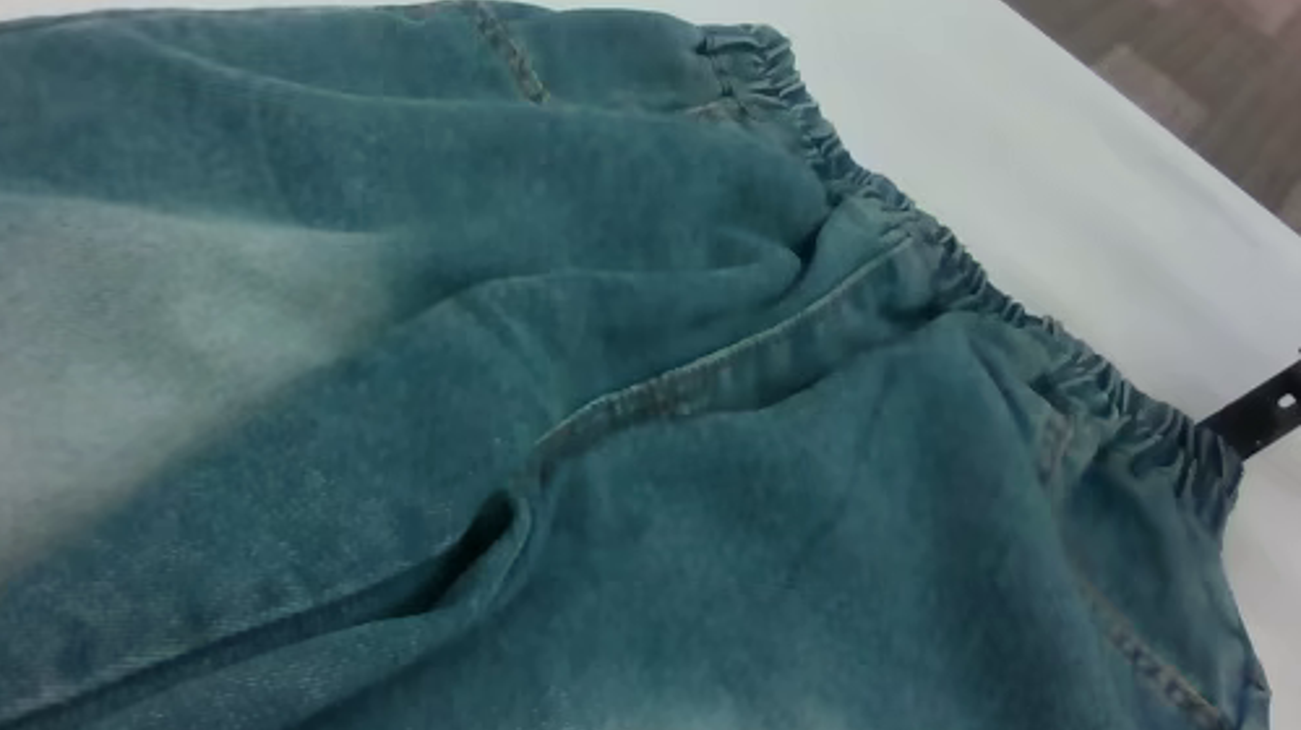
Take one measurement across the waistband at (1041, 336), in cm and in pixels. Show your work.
True size ≈ 22.5 cm
Endpoints: (708, 29), (1232, 512)
Size in pixels = √((1232 − 708)² + (512 − 29)²) = 713 px
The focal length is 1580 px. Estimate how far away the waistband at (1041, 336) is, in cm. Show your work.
Distance from the camera = focal length × true size / size in pixels = 1580 × 22.5 / 713 = 49.9 cm
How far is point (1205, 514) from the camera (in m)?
0.483
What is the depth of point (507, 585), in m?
0.324
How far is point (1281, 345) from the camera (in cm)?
64.1
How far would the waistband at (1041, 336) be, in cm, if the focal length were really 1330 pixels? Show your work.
Distance from the camera = focal length × true size / size in pixels = 1330 × 22.5 / 713 = 42.0 cm
